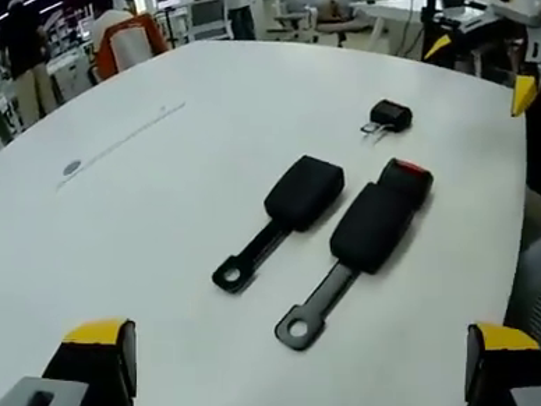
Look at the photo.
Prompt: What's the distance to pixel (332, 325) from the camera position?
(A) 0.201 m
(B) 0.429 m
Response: A

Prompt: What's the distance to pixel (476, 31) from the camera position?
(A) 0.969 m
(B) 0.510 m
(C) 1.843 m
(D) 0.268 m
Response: D

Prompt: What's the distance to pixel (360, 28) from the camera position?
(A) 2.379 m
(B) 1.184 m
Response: A

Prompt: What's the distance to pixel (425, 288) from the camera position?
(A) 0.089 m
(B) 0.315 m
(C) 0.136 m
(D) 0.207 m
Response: D

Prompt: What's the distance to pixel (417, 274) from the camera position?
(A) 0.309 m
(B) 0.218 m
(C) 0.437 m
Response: B

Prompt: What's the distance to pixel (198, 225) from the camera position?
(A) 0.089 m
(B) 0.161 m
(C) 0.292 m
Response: C

